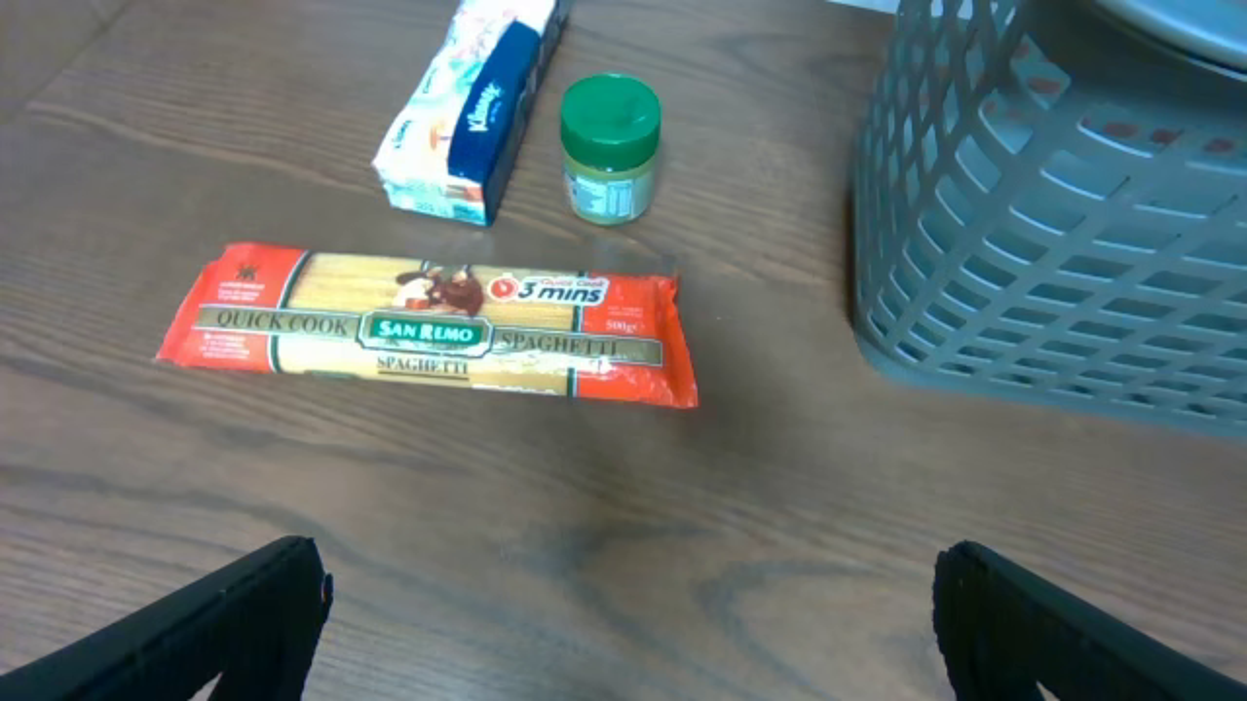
distance from the green-lidded jar at (612, 108) to the packet at (293, 310) = 23.5 centimeters.
max dimension of the green-lidded jar = 9.9 centimeters.
